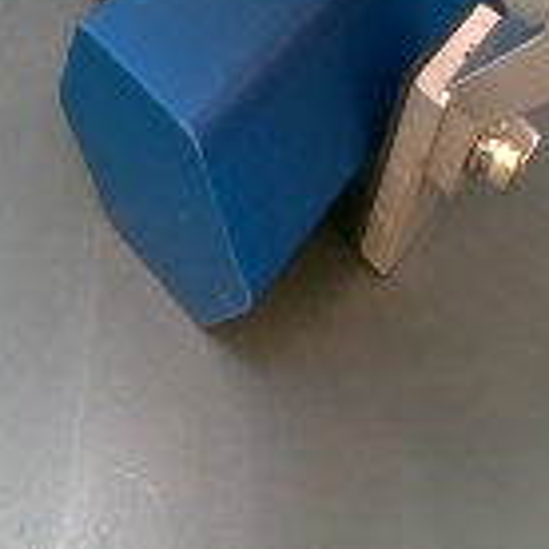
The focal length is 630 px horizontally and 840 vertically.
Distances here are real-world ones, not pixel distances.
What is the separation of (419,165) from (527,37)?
0.03 m

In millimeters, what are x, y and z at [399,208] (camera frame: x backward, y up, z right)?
(-121, 10, 23)

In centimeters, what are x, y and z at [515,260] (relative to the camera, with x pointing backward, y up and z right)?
(-13.7, 0.3, 5.0)

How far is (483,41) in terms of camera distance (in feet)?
0.36

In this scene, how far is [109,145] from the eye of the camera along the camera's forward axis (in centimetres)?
11.0

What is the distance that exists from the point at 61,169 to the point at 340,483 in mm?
79

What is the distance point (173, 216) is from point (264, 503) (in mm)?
41

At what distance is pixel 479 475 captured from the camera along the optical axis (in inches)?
4.65

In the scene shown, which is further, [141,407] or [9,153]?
[9,153]

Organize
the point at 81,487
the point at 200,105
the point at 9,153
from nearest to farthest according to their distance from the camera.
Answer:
1. the point at 200,105
2. the point at 81,487
3. the point at 9,153

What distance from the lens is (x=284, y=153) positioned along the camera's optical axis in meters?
0.10

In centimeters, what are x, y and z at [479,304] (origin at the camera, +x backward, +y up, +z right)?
(-13.2, -0.4, 4.1)

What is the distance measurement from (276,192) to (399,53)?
0.04 m

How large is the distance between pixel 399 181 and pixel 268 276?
0.099ft

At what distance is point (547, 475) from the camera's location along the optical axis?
11.9 cm

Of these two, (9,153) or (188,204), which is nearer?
(188,204)

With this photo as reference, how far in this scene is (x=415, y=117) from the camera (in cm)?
11.2

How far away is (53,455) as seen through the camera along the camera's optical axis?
11.2 cm

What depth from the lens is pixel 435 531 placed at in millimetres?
114

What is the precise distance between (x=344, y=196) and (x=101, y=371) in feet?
0.20

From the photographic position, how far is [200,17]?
0.10 meters

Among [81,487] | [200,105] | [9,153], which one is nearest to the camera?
[200,105]
